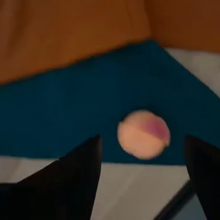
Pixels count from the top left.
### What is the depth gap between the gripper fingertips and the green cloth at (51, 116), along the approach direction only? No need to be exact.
133 mm.

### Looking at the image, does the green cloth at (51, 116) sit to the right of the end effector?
No.

